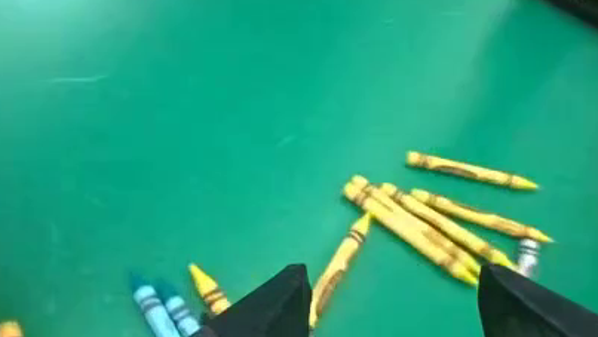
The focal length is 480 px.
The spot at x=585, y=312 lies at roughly seventy-three millimetres from the camera.
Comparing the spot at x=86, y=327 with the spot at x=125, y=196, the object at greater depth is the spot at x=125, y=196.
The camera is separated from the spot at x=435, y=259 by two hundred fifty-seven millimetres.
